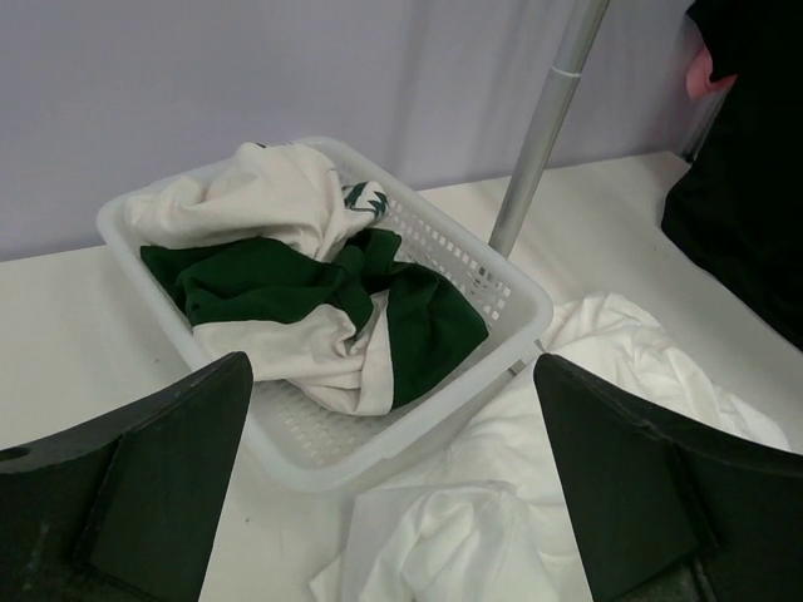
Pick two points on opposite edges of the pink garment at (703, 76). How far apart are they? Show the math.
Physical size ≈ 5.5 cm
Edge pixels: (691, 65), (719, 91)
Size in pixels = √((719 − 691)² + (91 − 65)²) = 38 px
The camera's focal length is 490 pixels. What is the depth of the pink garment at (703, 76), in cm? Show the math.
Distance = focal length × physical size ÷ size in pixels = 490 × 5.5 ÷ 38 = 70.9 cm
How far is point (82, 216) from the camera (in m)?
0.524
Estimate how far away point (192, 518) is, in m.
0.107
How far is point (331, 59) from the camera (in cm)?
51.1
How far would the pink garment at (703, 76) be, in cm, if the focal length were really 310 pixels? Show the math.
Distance = focal length × physical size ÷ size in pixels = 310 × 5.5 ÷ 38 = 44.9 cm
